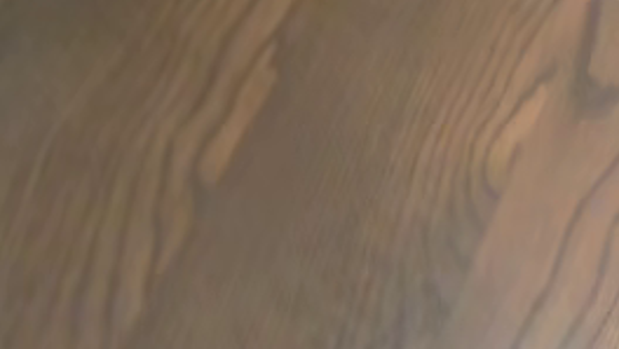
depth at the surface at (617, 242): 535 mm
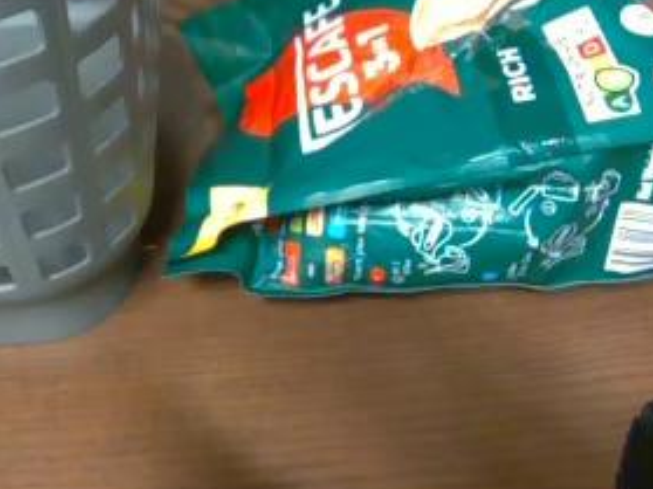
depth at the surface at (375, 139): 278 mm
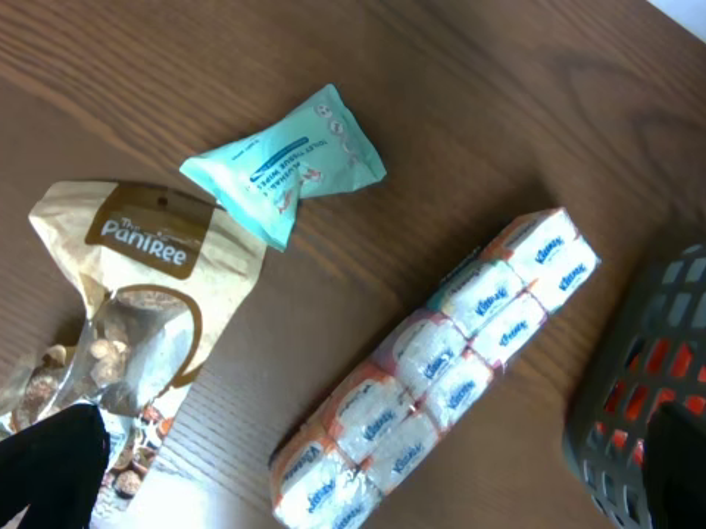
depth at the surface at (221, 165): 313 mm
